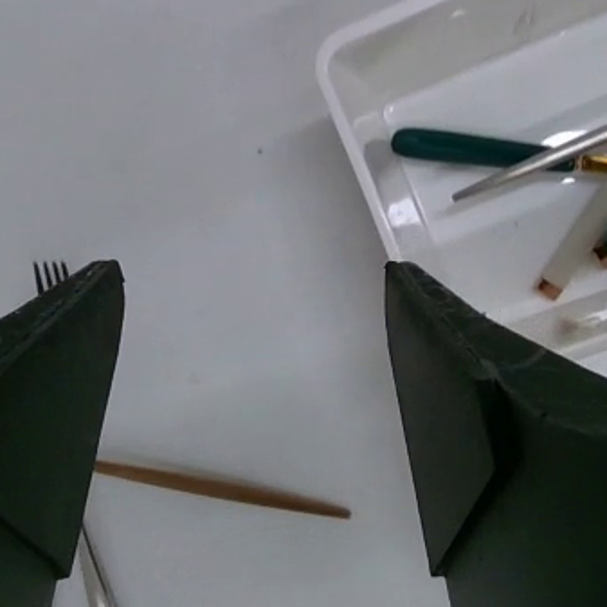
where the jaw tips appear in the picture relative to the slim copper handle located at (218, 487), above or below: above
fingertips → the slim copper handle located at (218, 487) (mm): 246
